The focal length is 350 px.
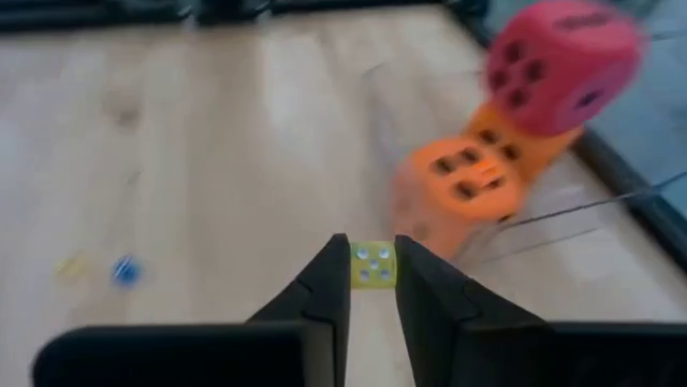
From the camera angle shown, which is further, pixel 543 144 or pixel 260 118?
pixel 260 118

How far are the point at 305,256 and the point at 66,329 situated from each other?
187mm

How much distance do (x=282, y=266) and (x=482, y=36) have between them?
0.464 meters

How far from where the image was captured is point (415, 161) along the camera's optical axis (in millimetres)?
278

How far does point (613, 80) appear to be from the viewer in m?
0.252

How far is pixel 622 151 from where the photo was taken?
1.260 ft

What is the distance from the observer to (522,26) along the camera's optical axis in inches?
10.16

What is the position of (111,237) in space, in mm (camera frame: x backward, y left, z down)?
(-305, 203, 39)

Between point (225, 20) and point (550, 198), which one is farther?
point (225, 20)

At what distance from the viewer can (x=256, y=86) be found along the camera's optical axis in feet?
1.441

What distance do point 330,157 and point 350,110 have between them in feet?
0.269

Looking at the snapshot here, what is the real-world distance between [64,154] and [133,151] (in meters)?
0.067

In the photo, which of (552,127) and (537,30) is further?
(552,127)

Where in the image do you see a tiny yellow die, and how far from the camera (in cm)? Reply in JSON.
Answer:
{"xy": [374, 264], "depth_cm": 10.3}

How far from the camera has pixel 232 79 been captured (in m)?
0.444

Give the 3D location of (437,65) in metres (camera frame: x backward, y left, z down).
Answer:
(-0.497, -0.137, -0.182)

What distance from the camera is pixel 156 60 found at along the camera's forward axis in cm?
45.5

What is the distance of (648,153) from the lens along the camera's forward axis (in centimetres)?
38.1
